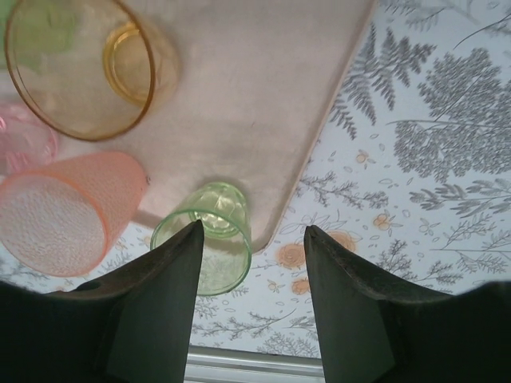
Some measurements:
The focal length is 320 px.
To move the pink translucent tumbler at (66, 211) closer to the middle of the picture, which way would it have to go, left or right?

right

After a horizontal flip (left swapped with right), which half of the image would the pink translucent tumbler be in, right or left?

right

